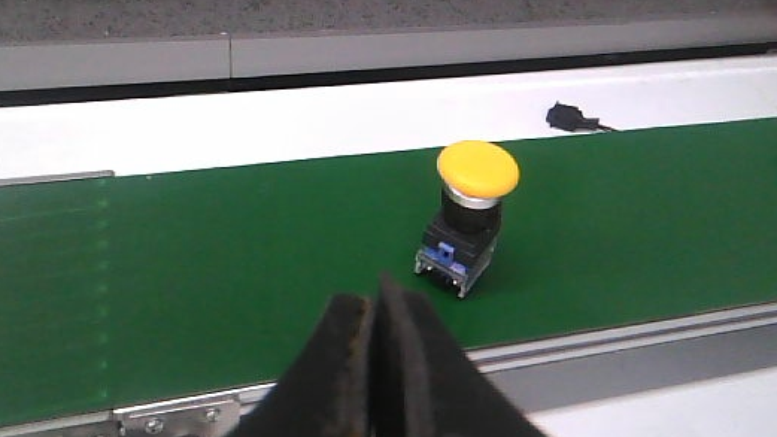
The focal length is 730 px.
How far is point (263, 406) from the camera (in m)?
0.08
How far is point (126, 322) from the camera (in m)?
0.34
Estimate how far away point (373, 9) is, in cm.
57.9
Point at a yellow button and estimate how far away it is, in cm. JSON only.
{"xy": [480, 169], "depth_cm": 33.3}
